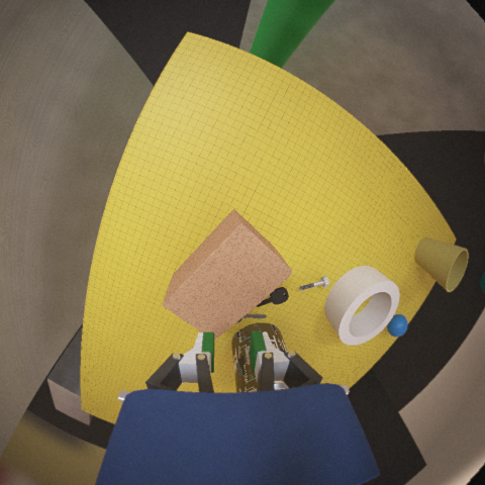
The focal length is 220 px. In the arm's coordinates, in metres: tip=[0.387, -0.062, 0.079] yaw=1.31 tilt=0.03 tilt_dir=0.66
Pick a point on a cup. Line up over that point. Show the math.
Cup: pixel (442, 262)
Going straight down, the gripper lands at: (228, 303)
Error right in the picture ≈ 0.314 m
Error up in the picture ≈ 0.026 m
Picture right, in the arm's axes = (cos(yaw), sin(yaw)) = (cos(1.31), sin(1.31)) = (0.258, 0.966)
Picture up, in the arm's axes = (-sin(yaw), cos(yaw)) = (-0.966, 0.258)
Move = error right · picture right + error up · picture up = 0.314 · (0.258, 0.966) + 0.026 · (-0.966, 0.258) = (0.056, 0.310) m
Goal = tip + move = (0.387, -0.062) + (0.056, 0.310) = (0.443, 0.248) m
Distance to move = √(0.056² + 0.310²) = 0.315 m
Lined up already (within 0.02 m)? 0.315 ≥ 0.02, so no
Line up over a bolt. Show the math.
Bolt: pixel (321, 281)
Going straight down, the gripper lands at: (228, 303)
Error right in the picture ≈ 0.126 m
Error up in the picture ≈ -0.015 m (as if seen from straight overhead; perspective puts the point's pixel above the landing spot)
Picture right, in the arm's axes = (cos(yaw), sin(yaw)) = (cos(1.31), sin(1.31)) = (0.258, 0.966)
Picture up, in the arm's axes = (-sin(yaw), cos(yaw)) = (-0.966, 0.258)
Move = error right · picture right + error up · picture up = 0.126 · (0.258, 0.966) + (-0.015) · (-0.966, 0.258) = (0.047, 0.118) m
Goal = tip + move = (0.387, -0.062) + (0.047, 0.118) = (0.434, 0.056) m
Distance to move = √(0.047² + 0.118²) = 0.127 m
Lined up already (within 0.02 m)? 0.127 ≥ 0.02, so no
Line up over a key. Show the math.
Key: pixel (276, 297)
Going straight down, the gripper lands at: (228, 303)
Error right in the picture ≈ 0.067 m
Error up in the picture ≈ -0.038 m (as if seen from straight overhead; perspective puts the point's pixel above the landing spot)
Picture right, in the arm's axes = (cos(yaw), sin(yaw)) = (cos(1.31), sin(1.31)) = (0.258, 0.966)
Picture up, in the arm's axes = (-sin(yaw), cos(yaw)) = (-0.966, 0.258)
Move = error right · picture right + error up · picture up = 0.067 · (0.258, 0.966) + (-0.038) · (-0.966, 0.258) = (0.054, 0.055) m
Goal = tip + move = (0.387, -0.062) + (0.054, 0.055) = (0.441, -0.007) m
Distance to move = √(0.054² + 0.055²) = 0.077 m
Lined up already (within 0.02 m)? 0.077 ≥ 0.02, so no
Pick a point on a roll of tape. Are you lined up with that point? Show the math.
Roll of tape: pixel (353, 296)
Going straight down, the gripper lands at: (228, 303)
Error right in the picture ≈ 0.158 m
Error up in the picture ≈ -0.021 m (as if seen from straight overhead; perspective puts the point's pixel above the landing spot)
Picture right, in the arm's axes = (cos(yaw), sin(yaw)) = (cos(1.31), sin(1.31)) = (0.258, 0.966)
Picture up, in the arm's axes = (-sin(yaw), cos(yaw)) = (-0.966, 0.258)
Move = error right · picture right + error up · picture up = 0.158 · (0.258, 0.966) + (-0.021) · (-0.966, 0.258) = (0.061, 0.147) m
Goal = tip + move = (0.387, -0.062) + (0.061, 0.147) = (0.448, 0.085) m
Distance to move = √(0.061² + 0.147²) = 0.159 m
Lined up (within 0.02 m)? 0.159 ≥ 0.02, so no
